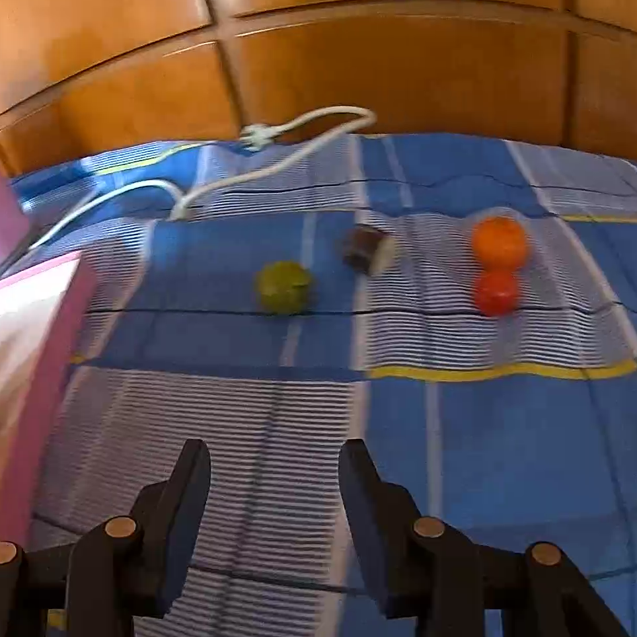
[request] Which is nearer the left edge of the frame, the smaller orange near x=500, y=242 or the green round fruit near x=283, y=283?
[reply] The green round fruit.
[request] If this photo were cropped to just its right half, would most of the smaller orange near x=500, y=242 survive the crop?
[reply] Yes.
